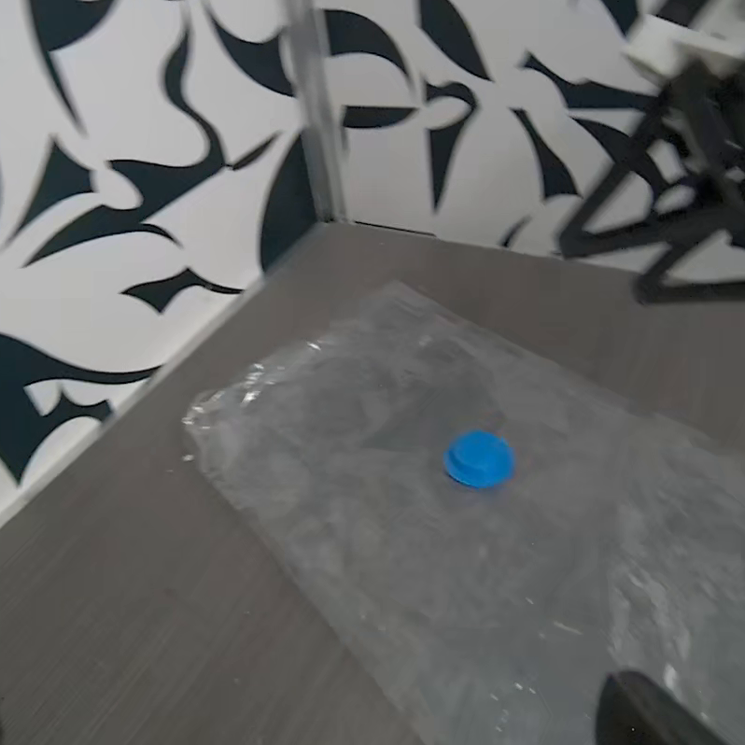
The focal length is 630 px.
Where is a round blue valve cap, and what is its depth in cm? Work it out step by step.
Position in the image: (478, 459)
Edge pixels: (449, 447), (512, 472)
Size in pixels = sqrt((512 - 449)^2 + (472 - 447)^2) = 68 px
True size: about 5.0 cm
Distance from the camera = focal length * true size / size in pixels = 630 * 5.0 / 68 = 46.3 cm
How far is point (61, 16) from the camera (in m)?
0.566
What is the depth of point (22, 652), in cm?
46.0
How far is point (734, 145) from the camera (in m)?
0.251
